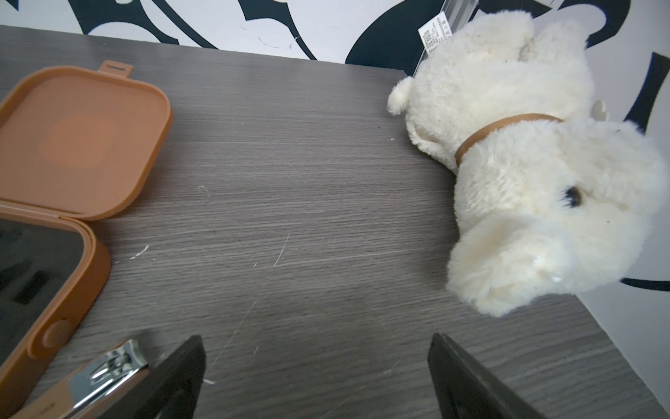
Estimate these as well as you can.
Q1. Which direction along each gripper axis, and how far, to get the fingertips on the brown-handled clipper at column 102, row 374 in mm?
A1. left 109 millimeters; down 28 millimeters; forward 4 millimeters

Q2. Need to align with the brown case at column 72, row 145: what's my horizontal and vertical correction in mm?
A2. left 175 millimeters; up 53 millimeters

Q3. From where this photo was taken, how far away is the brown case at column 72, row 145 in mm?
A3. about 160 millimeters

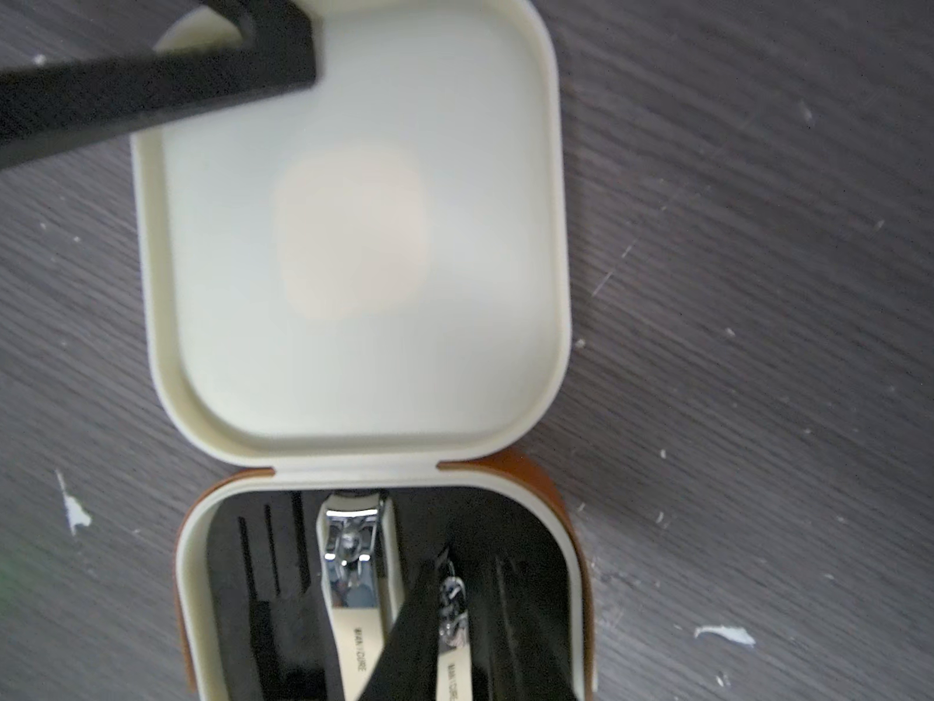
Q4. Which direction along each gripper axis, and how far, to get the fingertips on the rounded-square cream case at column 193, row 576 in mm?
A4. left 74 millimeters; down 5 millimeters; forward 2 millimeters

